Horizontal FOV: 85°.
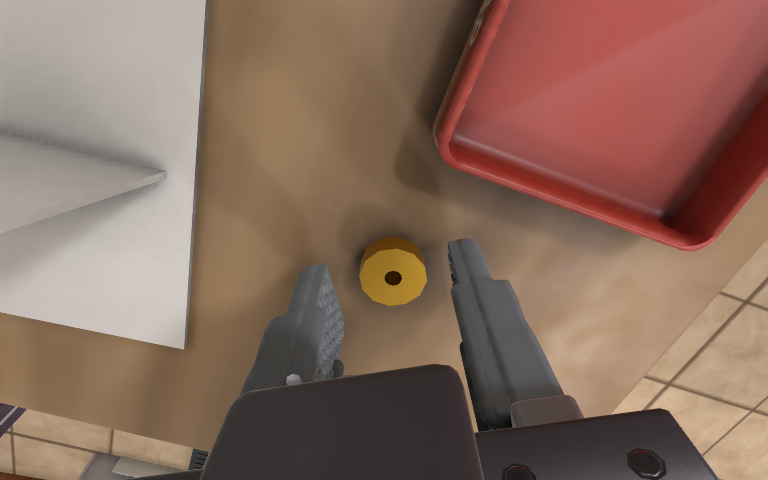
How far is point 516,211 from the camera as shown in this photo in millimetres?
162

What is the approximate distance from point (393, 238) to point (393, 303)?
0.085ft

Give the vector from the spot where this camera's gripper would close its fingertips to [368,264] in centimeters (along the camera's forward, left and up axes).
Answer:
(0.0, 0.9, 0.7)

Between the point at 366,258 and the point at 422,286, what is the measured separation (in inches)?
0.96

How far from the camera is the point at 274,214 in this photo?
6.44 inches

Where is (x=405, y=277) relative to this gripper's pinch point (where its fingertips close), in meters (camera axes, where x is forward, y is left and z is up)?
(0.002, -0.005, 0.002)

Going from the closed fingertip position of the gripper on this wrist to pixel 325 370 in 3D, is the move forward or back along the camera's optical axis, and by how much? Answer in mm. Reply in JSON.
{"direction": "back", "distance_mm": 32}

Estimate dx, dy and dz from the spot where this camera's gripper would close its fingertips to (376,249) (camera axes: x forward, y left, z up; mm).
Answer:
(0, 6, 13)

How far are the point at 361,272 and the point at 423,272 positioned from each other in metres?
0.024

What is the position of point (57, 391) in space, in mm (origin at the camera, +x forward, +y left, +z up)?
(210, 164, -76)

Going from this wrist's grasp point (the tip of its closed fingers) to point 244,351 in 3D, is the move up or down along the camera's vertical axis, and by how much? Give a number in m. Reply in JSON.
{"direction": "down", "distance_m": 0.036}

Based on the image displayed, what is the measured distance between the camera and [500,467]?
0.063 metres

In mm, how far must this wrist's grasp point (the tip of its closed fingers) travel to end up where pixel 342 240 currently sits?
28

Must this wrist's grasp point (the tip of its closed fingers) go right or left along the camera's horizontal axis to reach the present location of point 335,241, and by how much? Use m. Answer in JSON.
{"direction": "left", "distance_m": 0.023}

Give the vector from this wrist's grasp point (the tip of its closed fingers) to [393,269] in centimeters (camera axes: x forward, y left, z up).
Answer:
(0.1, 0.0, 0.5)

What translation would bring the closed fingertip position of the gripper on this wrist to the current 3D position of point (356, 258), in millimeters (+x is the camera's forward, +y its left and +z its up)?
(15, 15, 9)

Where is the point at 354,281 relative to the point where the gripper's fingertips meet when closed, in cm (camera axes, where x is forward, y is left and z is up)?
(2.0, 1.6, -0.1)

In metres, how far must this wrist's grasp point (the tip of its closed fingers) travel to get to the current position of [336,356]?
0.034

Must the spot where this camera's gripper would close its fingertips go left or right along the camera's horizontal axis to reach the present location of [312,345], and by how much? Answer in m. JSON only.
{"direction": "left", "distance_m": 0.023}

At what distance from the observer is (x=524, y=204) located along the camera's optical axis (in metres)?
0.160
